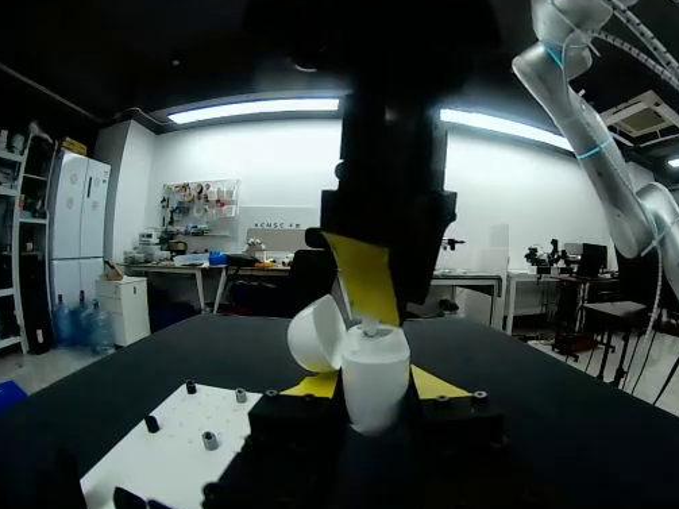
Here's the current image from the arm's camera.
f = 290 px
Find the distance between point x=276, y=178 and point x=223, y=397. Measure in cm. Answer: 312 centimeters
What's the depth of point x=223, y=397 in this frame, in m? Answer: 0.25 meters
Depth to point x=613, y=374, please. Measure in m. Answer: 1.31 meters
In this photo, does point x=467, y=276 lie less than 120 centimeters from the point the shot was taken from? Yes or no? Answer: no
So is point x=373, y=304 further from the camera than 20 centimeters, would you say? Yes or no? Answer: no
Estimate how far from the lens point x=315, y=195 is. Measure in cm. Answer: 312 centimeters
